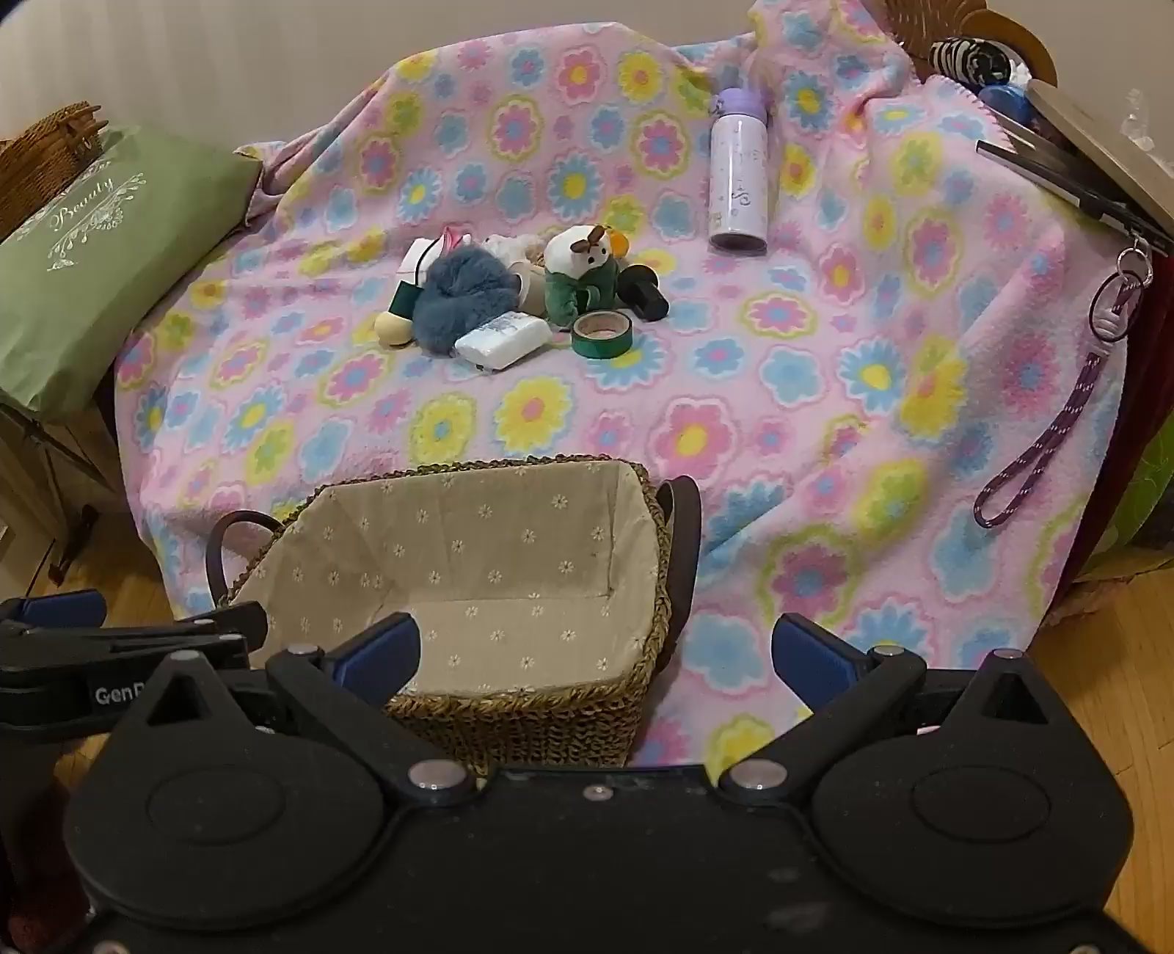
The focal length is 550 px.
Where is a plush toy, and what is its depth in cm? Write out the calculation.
Location: (580, 263)
Endpoints: (545, 275), (617, 275)
Span in pixels = 617 - 545 = 72 px
True span ~ 5.9 cm
Depth = focal length * true span / span in pixels = 550 * 5.9 / 72 = 45.1 cm
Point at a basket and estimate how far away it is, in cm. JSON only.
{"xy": [544, 581], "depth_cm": 36.8}
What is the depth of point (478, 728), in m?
0.195
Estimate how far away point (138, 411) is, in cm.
43.8
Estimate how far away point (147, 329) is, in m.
0.443
